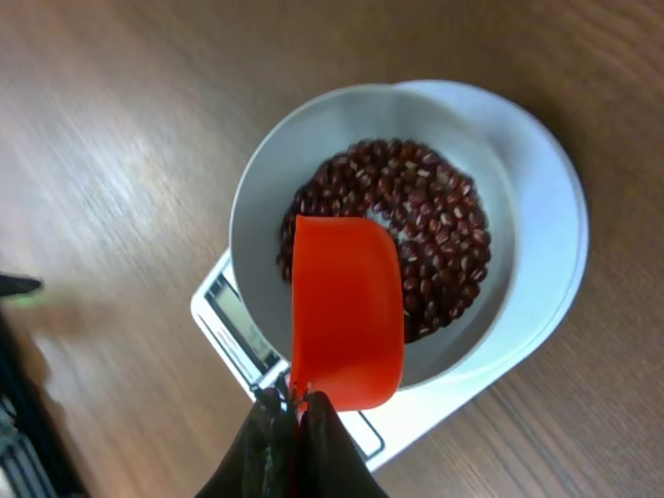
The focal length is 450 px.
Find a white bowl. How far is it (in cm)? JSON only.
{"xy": [370, 111], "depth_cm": 19.1}
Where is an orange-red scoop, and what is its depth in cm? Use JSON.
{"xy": [346, 264], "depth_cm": 11.3}
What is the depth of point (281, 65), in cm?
29.0
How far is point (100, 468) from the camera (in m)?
0.379
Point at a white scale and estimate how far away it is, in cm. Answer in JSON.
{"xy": [385, 428], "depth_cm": 24.0}
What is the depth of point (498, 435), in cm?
23.3
